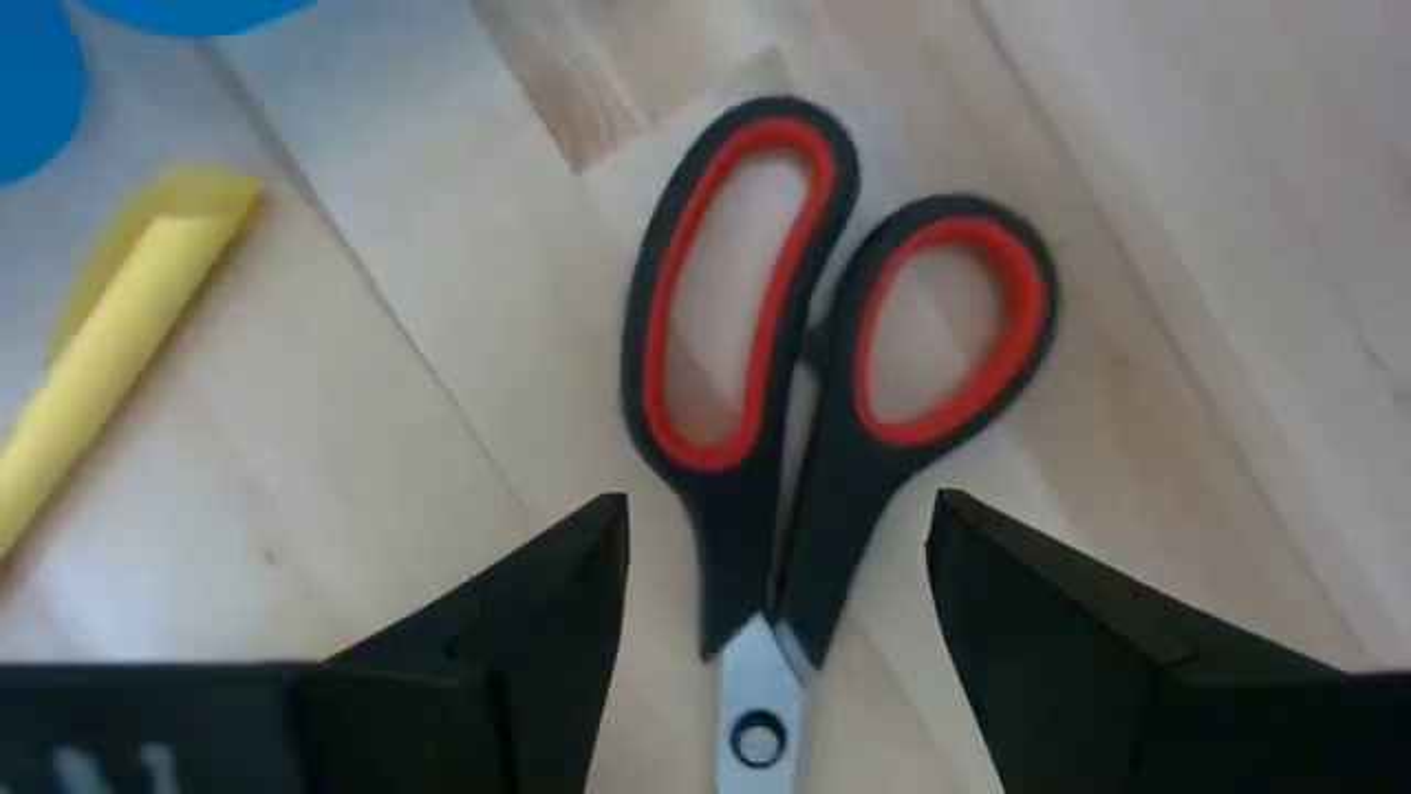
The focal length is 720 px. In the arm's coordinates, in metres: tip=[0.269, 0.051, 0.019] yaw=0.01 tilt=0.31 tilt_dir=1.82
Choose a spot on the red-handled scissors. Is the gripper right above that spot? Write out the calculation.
Red-handled scissors: pixel (772, 605)
Going straight down, the gripper lands at: (781, 496)
Offset right in the picture ≈ -0.001 m
Offset up in the picture ≈ -0.021 m
Picture right, in the arm's axes = (cos(yaw), sin(yaw)) = (cos(0.01), sin(0.01)) = (1.000, 0.010)
Picture up, in the arm's axes = (-sin(yaw), cos(yaw)) = (-0.010, 1.000)
Move = offset right × picture right + offset up × picture up = -0.001 × (1.000, 0.010) + (-0.021) × (-0.010, 1.000) = (-0.001, -0.021) m
Target = tip + move = (0.269, 0.051) + (-0.001, -0.021) = (0.268, 0.030) m
Length of the move = √((-0.001)² + (-0.021)²) = 0.021 m
Lined up (within 0.02 m)? 0.021 ≥ 0.02, so no
